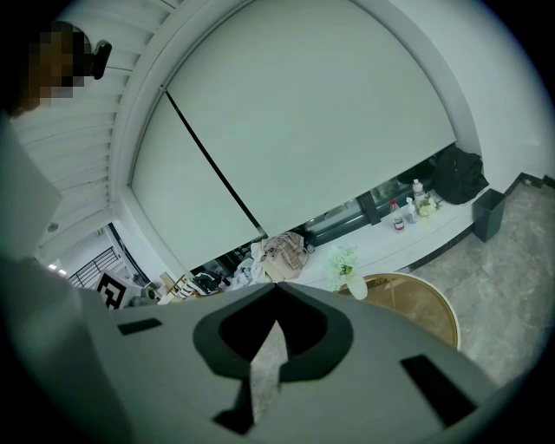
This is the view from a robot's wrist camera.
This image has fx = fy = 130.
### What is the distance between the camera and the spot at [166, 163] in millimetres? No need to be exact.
1125 millimeters

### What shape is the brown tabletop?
The brown tabletop looks round.

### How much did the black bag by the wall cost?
Can't tell from the photo.

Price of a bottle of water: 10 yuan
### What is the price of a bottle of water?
A bottle of water costs 10 yuan.

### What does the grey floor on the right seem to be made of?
Stone or stone-look tile.

